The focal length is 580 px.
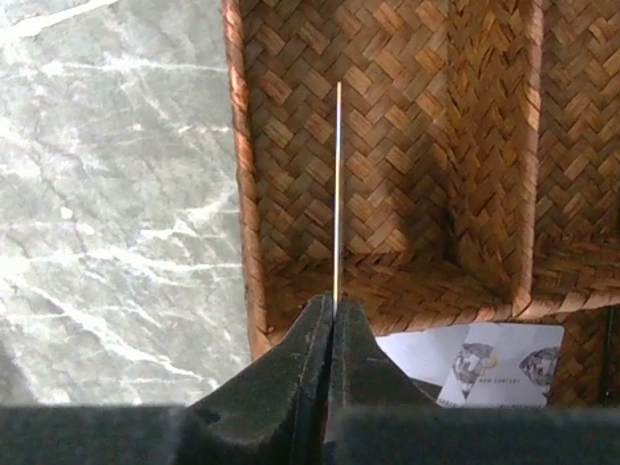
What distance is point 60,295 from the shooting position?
0.26 metres

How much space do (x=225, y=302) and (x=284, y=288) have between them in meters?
0.04

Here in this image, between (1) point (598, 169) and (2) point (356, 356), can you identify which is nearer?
(2) point (356, 356)

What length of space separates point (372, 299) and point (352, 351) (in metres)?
0.11

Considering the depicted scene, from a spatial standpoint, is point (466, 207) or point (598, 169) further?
point (598, 169)

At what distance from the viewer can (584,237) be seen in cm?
27.6

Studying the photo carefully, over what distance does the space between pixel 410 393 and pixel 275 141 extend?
181 millimetres

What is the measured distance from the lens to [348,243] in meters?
0.27

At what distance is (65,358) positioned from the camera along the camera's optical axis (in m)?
0.26

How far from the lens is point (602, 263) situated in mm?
237

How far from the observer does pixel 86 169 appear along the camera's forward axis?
9.57 inches

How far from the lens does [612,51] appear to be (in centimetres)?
25.8

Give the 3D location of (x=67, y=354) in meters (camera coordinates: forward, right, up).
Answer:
(0.262, -0.106, -0.054)

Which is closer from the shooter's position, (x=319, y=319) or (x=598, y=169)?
(x=319, y=319)

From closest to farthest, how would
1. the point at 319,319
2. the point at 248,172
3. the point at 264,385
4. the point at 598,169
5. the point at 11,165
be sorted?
the point at 264,385 < the point at 319,319 < the point at 248,172 < the point at 11,165 < the point at 598,169

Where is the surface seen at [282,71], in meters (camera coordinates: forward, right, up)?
(0.242, -0.011, 0.067)

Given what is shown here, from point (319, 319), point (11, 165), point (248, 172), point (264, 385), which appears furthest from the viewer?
point (11, 165)

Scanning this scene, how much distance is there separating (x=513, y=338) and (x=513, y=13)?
0.548 ft

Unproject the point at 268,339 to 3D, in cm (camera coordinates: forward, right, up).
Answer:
(18.7, -1.3, -3.4)

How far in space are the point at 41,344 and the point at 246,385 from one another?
0.20 metres

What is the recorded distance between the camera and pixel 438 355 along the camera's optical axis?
284 millimetres

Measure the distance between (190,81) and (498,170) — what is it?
128 mm

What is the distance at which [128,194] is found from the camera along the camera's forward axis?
24.8cm
